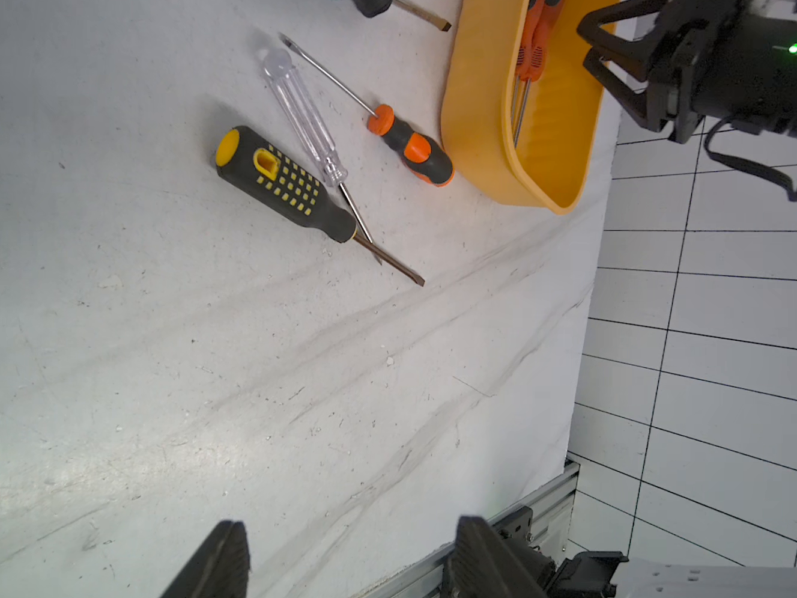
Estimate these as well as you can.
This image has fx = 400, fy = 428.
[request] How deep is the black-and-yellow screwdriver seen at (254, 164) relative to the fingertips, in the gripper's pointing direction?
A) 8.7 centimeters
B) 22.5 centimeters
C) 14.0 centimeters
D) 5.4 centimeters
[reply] C) 14.0 centimeters
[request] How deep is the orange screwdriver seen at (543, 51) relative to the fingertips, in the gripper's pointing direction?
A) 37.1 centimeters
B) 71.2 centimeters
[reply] A) 37.1 centimeters
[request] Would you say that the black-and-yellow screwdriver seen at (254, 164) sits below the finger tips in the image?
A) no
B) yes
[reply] A) no
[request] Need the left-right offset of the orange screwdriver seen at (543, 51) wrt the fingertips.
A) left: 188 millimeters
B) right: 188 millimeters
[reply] B) right: 188 millimeters
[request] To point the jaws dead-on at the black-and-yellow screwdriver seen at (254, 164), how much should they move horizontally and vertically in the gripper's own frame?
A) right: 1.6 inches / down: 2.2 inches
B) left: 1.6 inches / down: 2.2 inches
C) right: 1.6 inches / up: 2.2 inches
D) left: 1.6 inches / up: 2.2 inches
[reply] D) left: 1.6 inches / up: 2.2 inches
